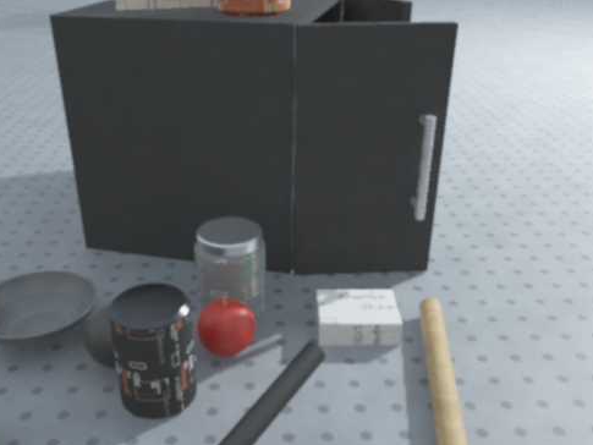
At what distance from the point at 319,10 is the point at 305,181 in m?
0.241

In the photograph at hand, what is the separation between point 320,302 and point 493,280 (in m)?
0.251

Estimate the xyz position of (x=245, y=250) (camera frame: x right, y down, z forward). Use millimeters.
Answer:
(-56, 30, 682)

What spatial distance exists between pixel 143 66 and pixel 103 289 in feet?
0.921

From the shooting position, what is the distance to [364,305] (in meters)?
0.709

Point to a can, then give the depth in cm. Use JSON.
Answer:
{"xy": [154, 350], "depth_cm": 54.2}

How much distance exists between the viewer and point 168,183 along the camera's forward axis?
0.806 meters

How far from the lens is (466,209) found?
39.96 inches

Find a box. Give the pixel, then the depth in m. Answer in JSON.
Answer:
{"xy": [357, 318], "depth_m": 0.685}

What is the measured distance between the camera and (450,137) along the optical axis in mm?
1341

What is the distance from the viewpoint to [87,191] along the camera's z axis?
0.838 m

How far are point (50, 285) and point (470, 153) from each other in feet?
2.768

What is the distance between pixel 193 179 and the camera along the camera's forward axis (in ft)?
2.607

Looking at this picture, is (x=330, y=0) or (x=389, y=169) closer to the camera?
(x=389, y=169)

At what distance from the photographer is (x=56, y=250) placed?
874 millimetres

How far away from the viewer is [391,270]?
0.828 meters

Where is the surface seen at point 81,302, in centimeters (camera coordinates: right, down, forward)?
(-25.4, 9.5, 72.8)
